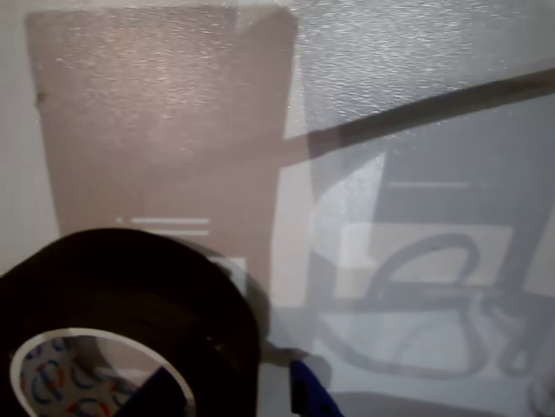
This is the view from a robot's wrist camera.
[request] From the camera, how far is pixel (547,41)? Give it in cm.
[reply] The depth is 6.6 centimetres.
